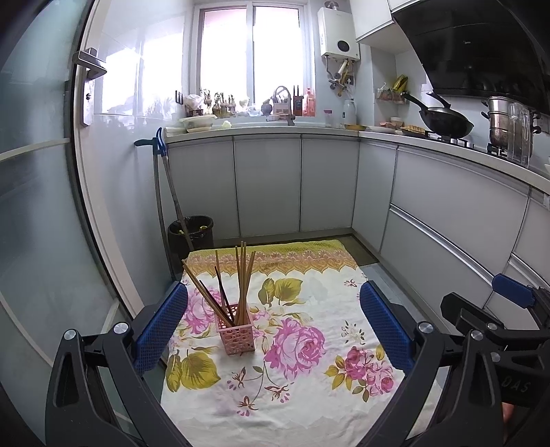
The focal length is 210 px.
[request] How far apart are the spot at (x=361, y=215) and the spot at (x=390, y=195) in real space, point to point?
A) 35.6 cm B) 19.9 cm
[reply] A)
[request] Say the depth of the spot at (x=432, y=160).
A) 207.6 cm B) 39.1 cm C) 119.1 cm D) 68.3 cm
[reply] D)
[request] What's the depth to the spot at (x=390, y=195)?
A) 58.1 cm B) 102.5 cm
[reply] B)
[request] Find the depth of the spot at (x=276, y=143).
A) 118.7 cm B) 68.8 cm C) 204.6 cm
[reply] A)
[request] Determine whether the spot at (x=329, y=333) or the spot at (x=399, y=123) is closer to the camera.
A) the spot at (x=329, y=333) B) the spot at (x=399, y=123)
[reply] A)
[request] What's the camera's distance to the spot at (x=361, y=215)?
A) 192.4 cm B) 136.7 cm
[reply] B)
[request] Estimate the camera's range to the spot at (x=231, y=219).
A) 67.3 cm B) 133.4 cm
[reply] B)
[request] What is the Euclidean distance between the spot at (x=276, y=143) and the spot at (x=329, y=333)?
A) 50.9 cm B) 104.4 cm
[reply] B)
